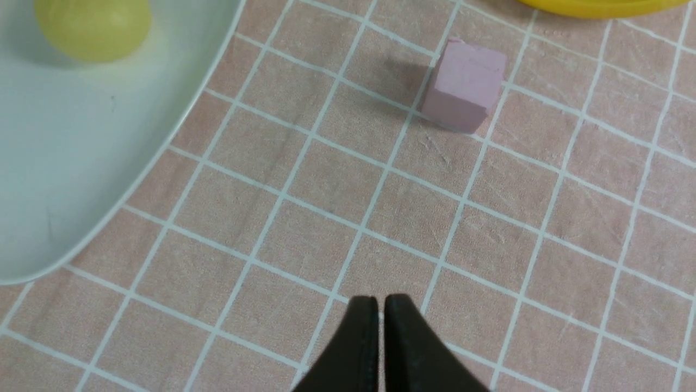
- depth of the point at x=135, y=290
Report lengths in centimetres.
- Close to 26.1cm.
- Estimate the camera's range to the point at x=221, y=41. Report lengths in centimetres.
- Its depth is about 27.6cm.
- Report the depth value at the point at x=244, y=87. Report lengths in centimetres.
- Looks like 29.4cm.
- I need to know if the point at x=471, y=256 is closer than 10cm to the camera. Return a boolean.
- false
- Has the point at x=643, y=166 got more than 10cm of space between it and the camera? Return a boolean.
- true
